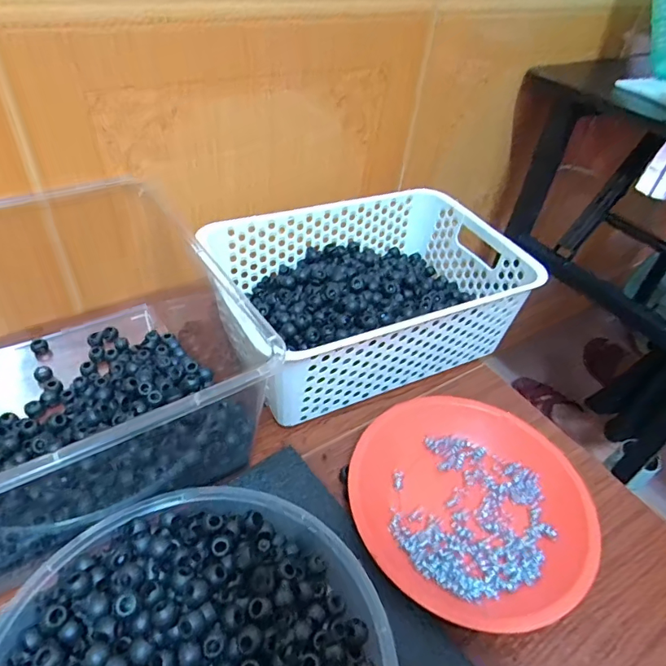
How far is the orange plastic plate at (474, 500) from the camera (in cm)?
40.5
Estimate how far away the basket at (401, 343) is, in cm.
52.5
